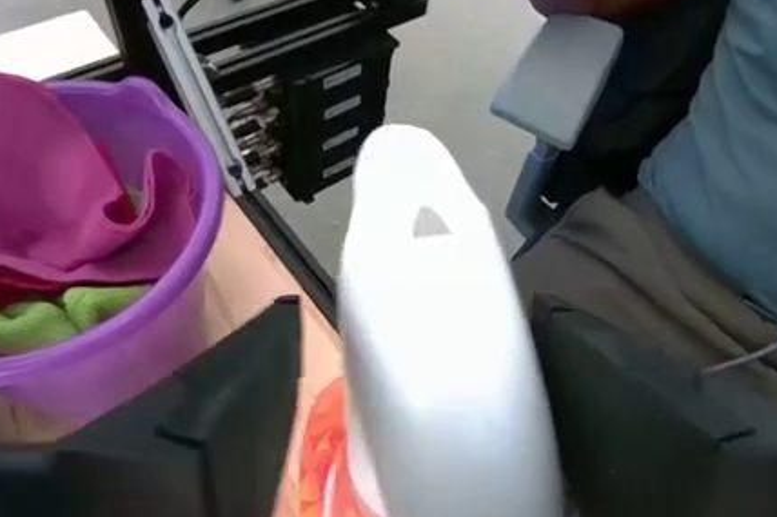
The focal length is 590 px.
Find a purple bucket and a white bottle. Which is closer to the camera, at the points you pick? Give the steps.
Purple bucket: at (73, 380), depth ≈ 24.0 cm
White bottle: at (452, 447), depth ≈ 8.3 cm
Depths: 8.3 < 24.0
Closer: white bottle
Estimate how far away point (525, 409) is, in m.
0.086
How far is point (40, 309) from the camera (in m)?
0.247
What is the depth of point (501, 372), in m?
0.086
